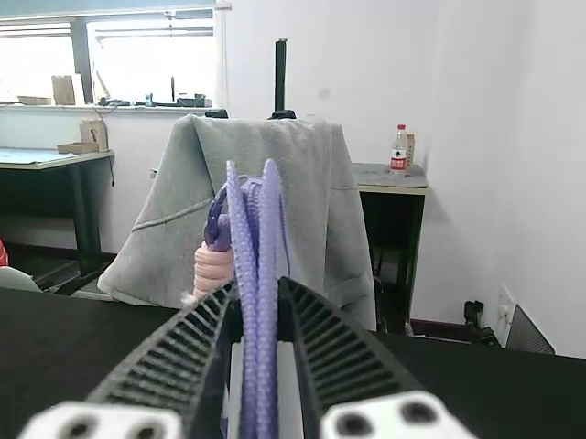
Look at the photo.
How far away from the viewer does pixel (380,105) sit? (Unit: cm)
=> roughly 159.8 cm
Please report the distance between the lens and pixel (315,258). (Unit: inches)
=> roughly 24.0 in
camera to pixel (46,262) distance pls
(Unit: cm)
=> roughly 219.7 cm
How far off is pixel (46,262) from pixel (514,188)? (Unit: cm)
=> roughly 219.8 cm
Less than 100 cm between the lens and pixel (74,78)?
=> nope
